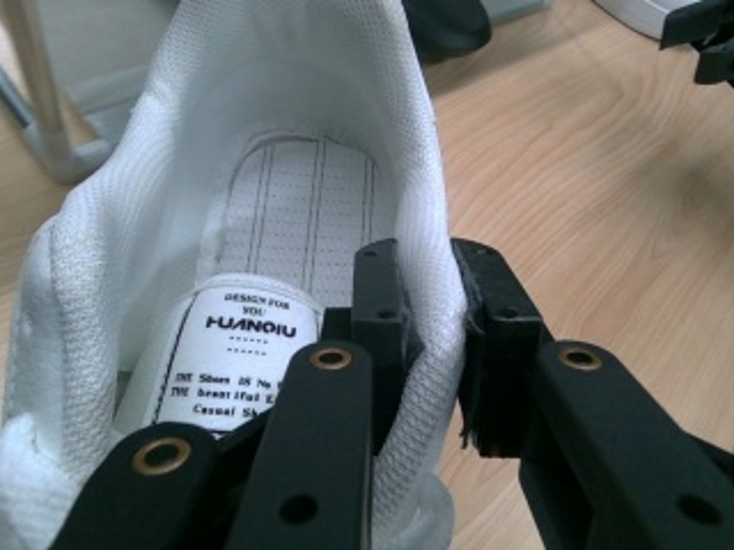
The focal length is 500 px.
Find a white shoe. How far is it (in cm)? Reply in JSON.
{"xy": [271, 168], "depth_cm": 17.8}
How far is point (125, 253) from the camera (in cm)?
10.4
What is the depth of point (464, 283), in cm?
9.5
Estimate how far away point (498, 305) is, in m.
0.082
